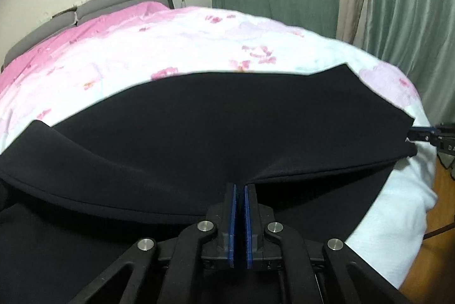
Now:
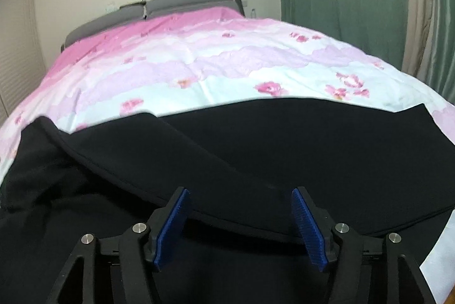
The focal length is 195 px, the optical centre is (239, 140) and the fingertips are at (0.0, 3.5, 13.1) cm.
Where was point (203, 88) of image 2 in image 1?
[103, 86]
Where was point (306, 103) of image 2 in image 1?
[195, 79]
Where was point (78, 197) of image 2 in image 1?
[6, 210]
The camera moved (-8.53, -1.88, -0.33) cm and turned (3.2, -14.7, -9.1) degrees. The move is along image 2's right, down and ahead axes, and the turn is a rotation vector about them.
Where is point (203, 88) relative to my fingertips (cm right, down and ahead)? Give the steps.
In image 1: (103, 86)
Lens distortion: too large to triangulate
Estimated depth ≈ 34.7 cm
Right of the camera ≈ -6.8 cm
Down from the camera ≈ -9.6 cm
From the fingertips = (right, down, depth) − fingertips = (-6.8, -9.6, 34.7) − (0.0, 3.5, 13.1) = (-6.8, -13.1, 21.6) cm
Between the fingers? no
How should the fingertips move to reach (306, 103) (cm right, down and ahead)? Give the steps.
In image 1: (195, 79)
Lens distortion: too large to triangulate
Estimated depth ≈ 26.0 cm
Right of the camera ≈ 9.3 cm
Down from the camera ≈ -5.3 cm
From the fingertips = (right, down, depth) − fingertips = (9.3, -5.3, 26.0) − (0.0, 3.5, 13.1) = (9.3, -8.8, 12.9) cm
Between the fingers? no
